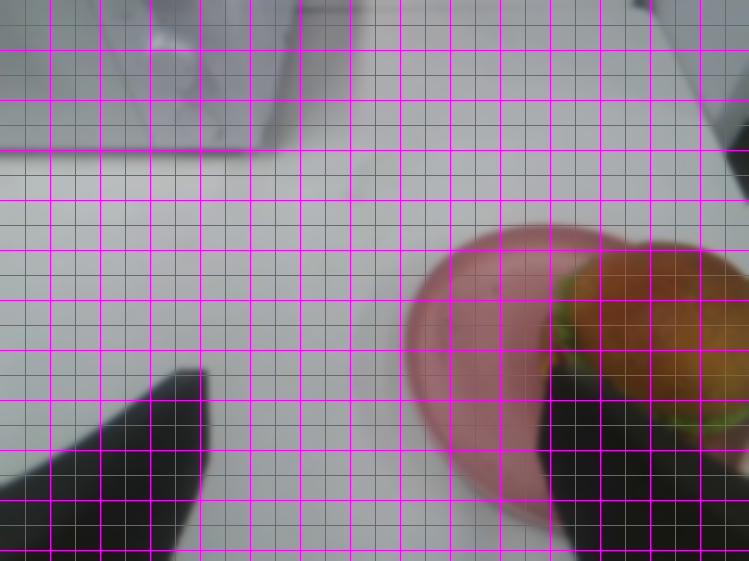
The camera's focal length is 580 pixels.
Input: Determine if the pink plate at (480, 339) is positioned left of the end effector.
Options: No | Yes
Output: No
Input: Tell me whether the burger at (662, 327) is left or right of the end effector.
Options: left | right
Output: right
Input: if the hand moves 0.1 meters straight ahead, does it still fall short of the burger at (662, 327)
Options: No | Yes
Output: Yes
